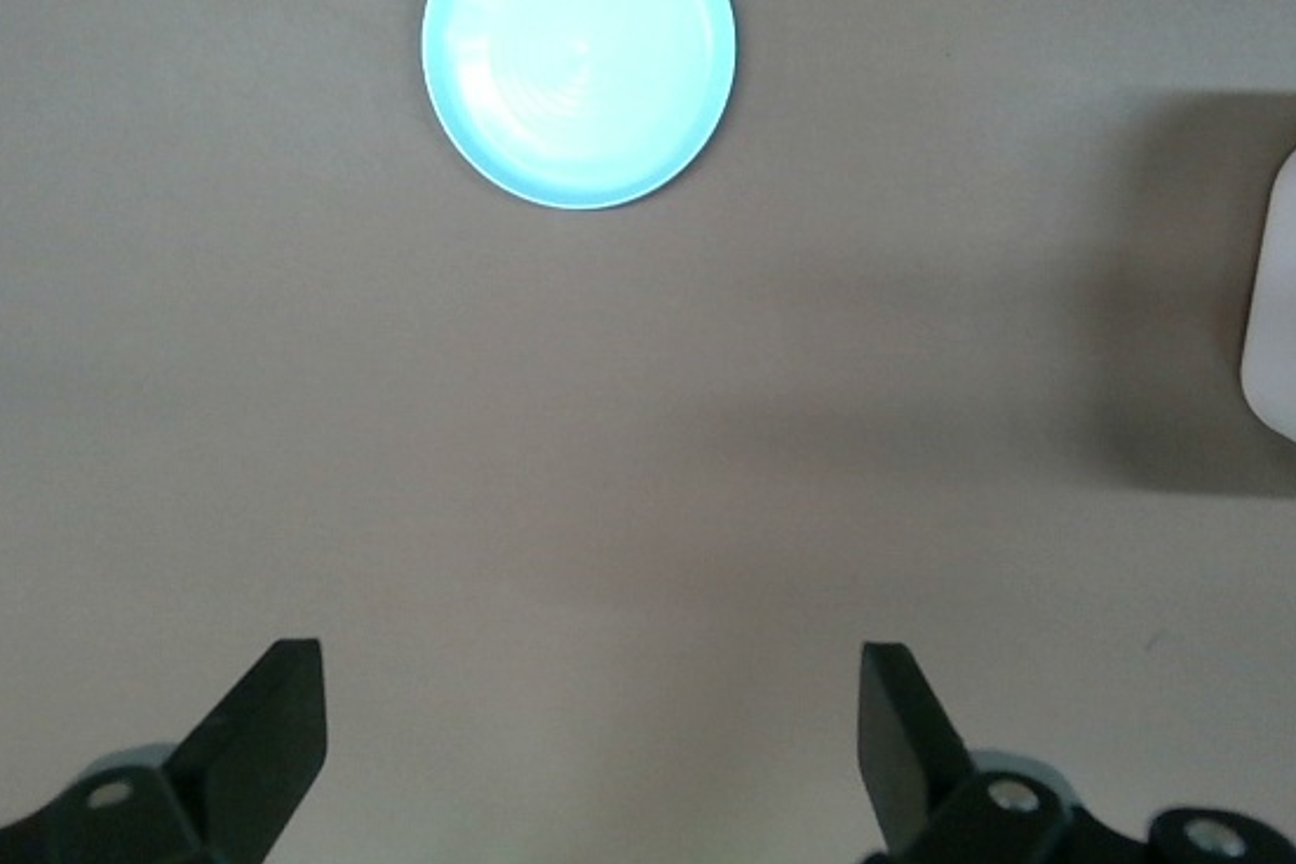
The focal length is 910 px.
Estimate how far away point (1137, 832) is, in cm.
65.7
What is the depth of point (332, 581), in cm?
62.5
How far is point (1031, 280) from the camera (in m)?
0.578
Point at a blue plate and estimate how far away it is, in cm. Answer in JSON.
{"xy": [581, 22], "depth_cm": 54.6}
